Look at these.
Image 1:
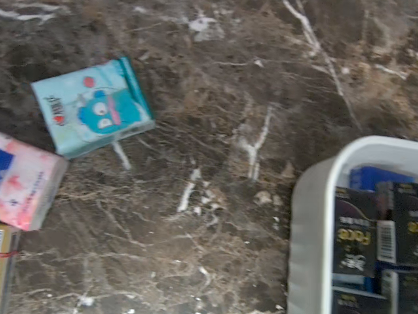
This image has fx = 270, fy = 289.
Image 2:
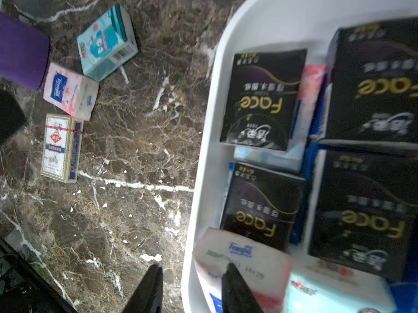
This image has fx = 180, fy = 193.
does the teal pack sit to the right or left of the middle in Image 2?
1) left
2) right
1)

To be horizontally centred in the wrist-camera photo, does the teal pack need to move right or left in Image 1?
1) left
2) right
2)

